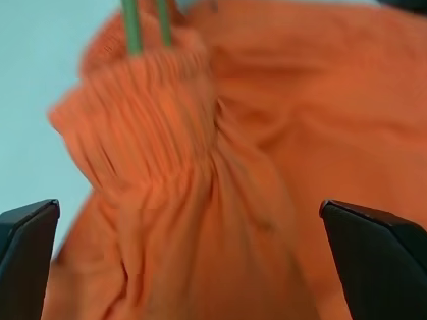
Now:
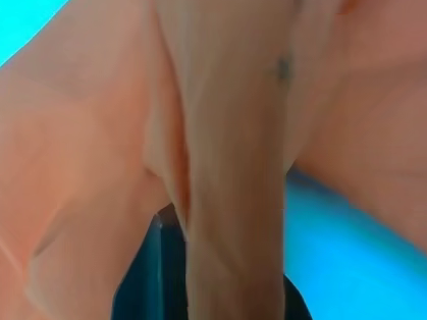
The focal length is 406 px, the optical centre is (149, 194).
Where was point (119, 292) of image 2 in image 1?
on the gripper
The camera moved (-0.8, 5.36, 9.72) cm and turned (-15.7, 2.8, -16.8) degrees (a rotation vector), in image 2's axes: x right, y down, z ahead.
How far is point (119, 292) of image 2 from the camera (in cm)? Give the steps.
Same point in image 1: it moves with the camera, so can't triangulate
Depth by eye ≈ 7.1 cm
